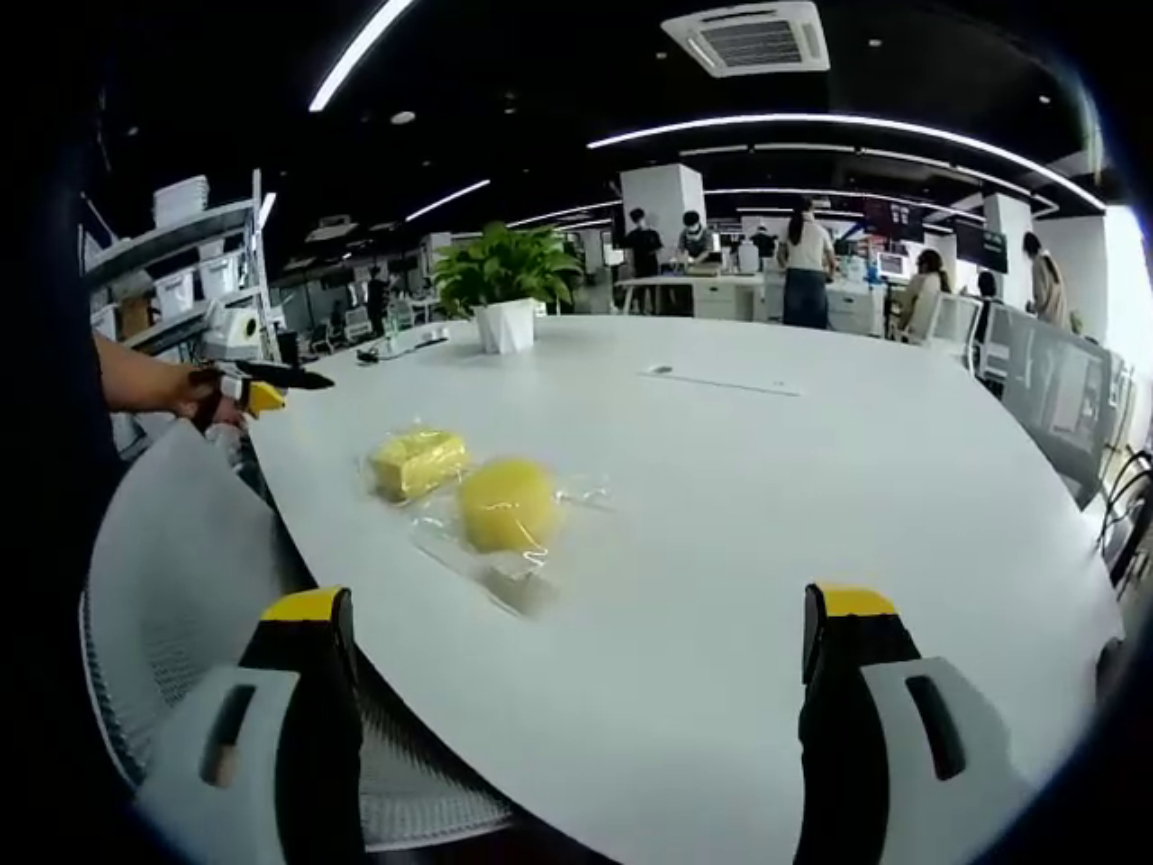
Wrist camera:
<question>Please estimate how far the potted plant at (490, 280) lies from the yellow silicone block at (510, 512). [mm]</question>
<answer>686 mm.</answer>
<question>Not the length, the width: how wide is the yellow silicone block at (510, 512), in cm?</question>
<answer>7.4 cm.</answer>
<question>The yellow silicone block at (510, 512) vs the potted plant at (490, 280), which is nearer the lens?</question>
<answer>The yellow silicone block.</answer>
